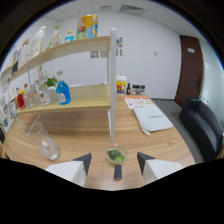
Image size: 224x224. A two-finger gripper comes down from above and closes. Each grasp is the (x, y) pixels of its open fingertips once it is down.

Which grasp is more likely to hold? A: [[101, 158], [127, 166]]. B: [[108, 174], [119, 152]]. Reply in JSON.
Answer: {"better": "A", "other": "finger_hits_object"}

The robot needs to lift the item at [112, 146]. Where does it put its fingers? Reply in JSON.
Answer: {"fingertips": [[101, 159], [128, 166]]}

